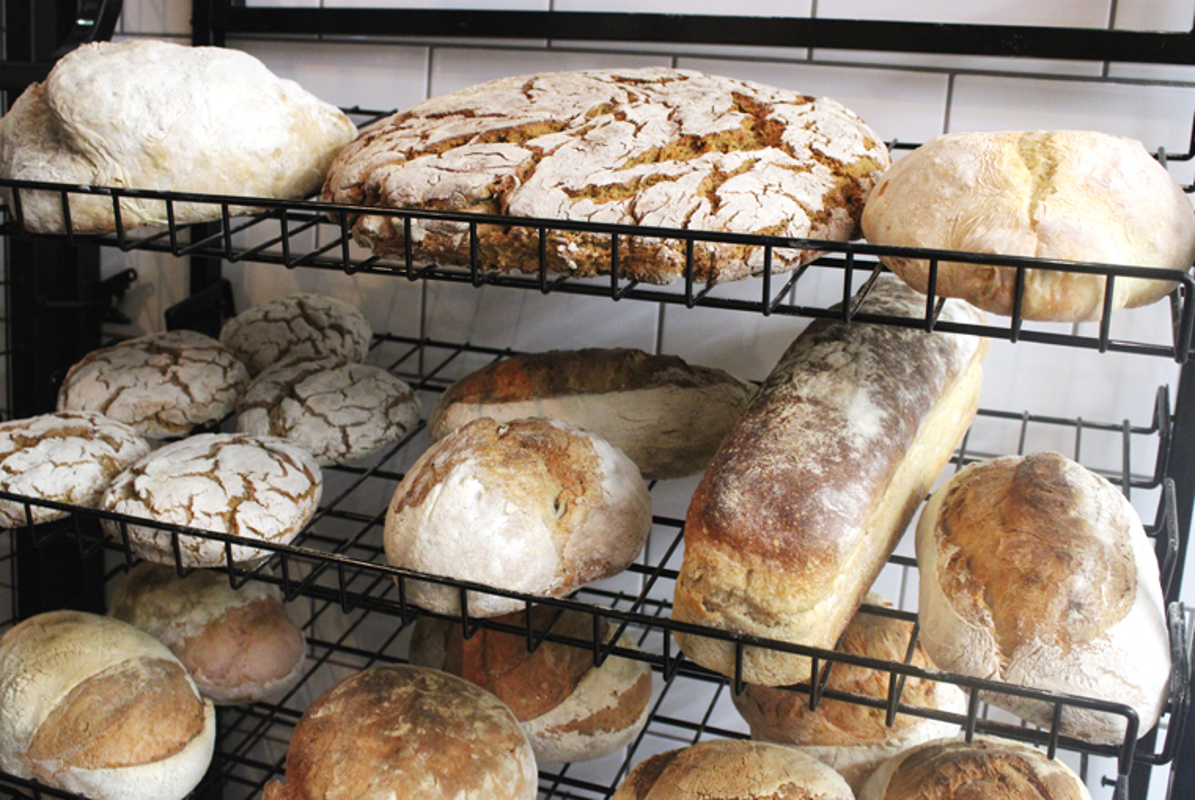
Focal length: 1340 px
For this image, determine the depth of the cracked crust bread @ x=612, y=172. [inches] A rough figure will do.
The depth is 34 in.

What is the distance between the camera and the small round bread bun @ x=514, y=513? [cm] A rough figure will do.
It's about 87 cm away.

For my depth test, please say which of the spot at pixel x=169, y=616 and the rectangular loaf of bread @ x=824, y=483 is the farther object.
The farther one is the spot at pixel x=169, y=616.

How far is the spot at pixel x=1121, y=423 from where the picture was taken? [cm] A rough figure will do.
Estimated at 107 cm.

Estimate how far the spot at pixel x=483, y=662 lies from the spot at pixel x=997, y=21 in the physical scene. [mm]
They're about 647 mm apart.

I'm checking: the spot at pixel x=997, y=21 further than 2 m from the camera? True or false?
False.

